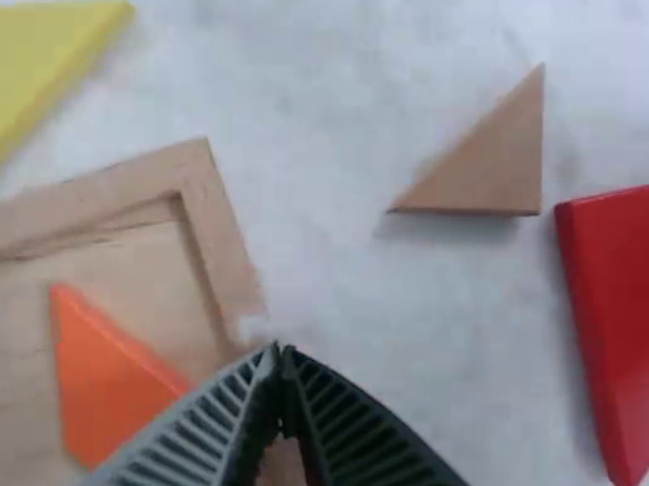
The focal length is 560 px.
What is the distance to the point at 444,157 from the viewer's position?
5.11 inches

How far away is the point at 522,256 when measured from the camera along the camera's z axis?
0.132 meters

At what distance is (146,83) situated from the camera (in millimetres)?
127

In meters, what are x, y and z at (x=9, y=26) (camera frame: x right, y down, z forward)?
(-0.069, -0.047, 0.122)

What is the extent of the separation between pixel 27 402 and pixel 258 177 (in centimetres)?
7.1

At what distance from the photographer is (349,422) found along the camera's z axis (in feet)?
0.341

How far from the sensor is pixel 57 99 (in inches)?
4.91

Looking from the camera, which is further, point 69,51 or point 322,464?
point 69,51

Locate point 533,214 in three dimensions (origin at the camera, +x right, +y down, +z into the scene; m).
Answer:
(0.047, -0.006, 0.129)

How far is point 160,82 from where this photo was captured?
12.7cm

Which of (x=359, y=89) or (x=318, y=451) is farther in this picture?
(x=359, y=89)

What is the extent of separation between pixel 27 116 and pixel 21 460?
0.076 meters

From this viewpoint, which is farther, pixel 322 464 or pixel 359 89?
pixel 359 89

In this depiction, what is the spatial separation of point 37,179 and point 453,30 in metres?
0.100

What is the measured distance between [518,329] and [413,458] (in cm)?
5.0

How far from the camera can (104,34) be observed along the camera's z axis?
12.3 centimetres

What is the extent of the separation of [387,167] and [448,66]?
2.7 cm

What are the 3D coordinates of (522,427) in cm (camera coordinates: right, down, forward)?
(4.6, 4.3, 13.3)

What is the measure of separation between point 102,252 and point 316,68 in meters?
0.064

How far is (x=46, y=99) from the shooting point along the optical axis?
123 mm

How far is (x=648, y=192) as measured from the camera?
12.8 cm
